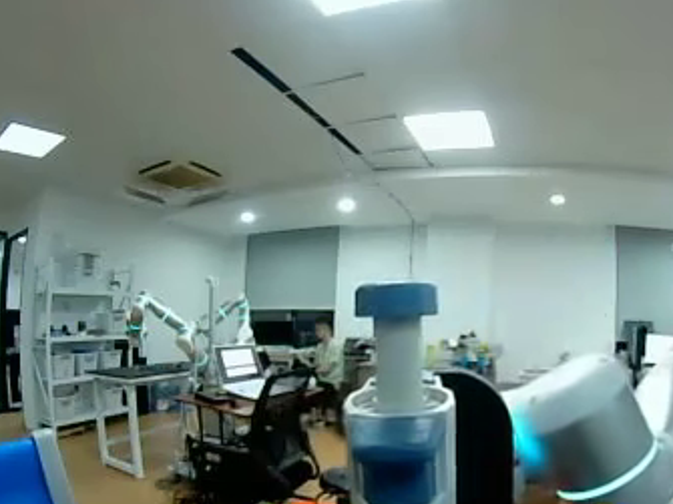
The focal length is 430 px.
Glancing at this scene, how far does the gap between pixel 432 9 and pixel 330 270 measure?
440.0cm

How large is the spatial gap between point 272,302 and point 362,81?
4.21 meters

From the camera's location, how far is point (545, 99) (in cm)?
247.3

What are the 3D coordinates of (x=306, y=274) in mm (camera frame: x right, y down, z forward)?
(-428, 305, 6090)

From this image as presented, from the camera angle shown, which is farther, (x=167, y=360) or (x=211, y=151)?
(x=167, y=360)

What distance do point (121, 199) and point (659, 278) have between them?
6668 millimetres

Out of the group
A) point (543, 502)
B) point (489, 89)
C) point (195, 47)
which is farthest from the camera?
point (489, 89)

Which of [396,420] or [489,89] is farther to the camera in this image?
[489,89]

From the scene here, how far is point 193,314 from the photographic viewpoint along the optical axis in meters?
5.74

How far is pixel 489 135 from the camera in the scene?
305.3 cm

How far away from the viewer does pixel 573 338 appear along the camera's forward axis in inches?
174.33

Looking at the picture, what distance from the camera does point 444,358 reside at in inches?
154.93

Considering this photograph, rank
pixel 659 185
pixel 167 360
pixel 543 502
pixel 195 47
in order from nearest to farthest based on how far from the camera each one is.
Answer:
pixel 543 502, pixel 195 47, pixel 659 185, pixel 167 360

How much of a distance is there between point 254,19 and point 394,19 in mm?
699

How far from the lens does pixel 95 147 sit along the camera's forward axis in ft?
10.72

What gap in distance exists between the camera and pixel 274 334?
20.108 ft

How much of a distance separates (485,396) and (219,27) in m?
2.35

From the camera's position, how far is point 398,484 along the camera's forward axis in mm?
72

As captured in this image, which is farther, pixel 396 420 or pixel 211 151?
pixel 211 151

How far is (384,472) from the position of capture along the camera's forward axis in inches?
2.88

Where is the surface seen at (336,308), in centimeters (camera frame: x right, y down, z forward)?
(0.0, 76.6, 581.4)

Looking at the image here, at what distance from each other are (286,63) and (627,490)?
8.493 ft

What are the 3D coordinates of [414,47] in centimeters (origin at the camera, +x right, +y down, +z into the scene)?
(36.3, -117.2, 217.9)
